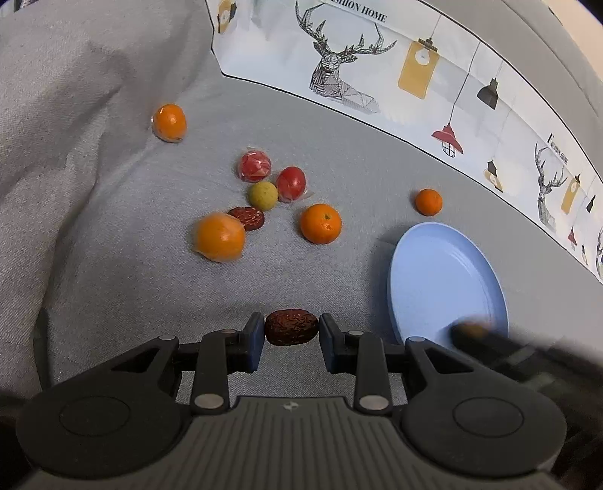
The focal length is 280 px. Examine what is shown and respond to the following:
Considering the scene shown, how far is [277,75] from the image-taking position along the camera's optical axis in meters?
0.38

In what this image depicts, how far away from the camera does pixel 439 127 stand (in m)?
0.44

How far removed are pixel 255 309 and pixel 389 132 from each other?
34.8cm

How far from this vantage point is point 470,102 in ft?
1.37

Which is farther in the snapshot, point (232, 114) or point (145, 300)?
point (232, 114)

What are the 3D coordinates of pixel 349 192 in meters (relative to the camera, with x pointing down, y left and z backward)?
(-0.069, -0.064, -0.313)

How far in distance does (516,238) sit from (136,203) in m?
0.60

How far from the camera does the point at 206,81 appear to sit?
317 mm

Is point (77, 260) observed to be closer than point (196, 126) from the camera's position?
Yes

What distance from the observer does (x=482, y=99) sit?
16.20 inches

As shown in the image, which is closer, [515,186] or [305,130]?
[305,130]

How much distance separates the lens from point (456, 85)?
1.329 ft

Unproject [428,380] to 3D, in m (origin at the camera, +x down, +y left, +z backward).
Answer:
(0.035, -0.037, -0.064)

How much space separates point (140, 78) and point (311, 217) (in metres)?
0.21

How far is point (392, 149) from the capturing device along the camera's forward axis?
383 millimetres

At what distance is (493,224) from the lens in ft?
1.30

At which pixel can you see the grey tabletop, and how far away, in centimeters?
[339, 162], 33.1 centimeters

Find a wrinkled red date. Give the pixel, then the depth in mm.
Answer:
[291,327], 134 mm

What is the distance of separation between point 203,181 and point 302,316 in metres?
0.18
